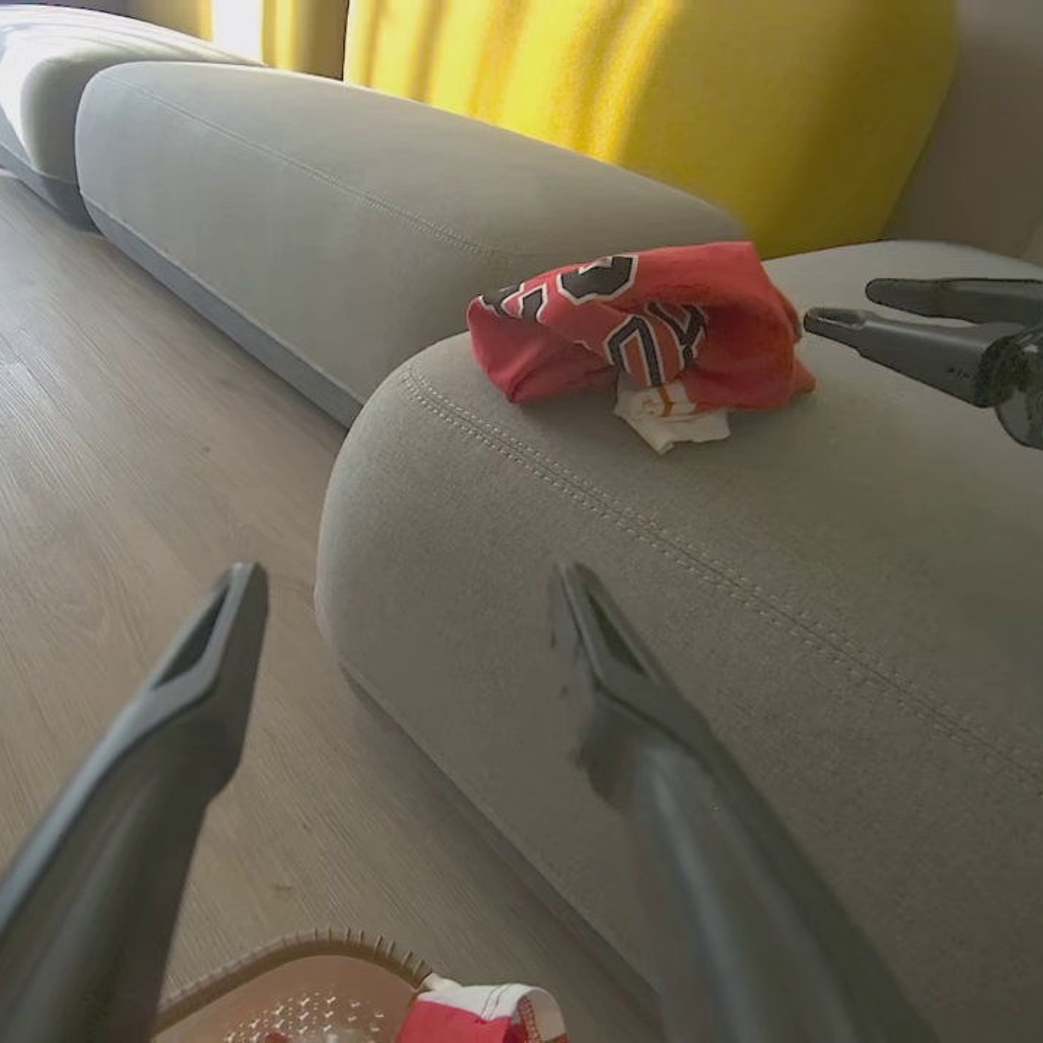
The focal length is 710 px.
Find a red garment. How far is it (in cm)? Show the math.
Pixel: (672, 313)
Endpoints: (474, 350), (797, 321)
Size in the image = sqrt((797 - 474)^2 + (350 - 321)^2) = 324 px
Real size ≈ 16.3 cm
Distance = focal length * real size / size in the image = 710 * 16.3 / 324 = 35.7 cm
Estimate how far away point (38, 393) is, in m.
0.998
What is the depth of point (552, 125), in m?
1.190
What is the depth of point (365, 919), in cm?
49.3
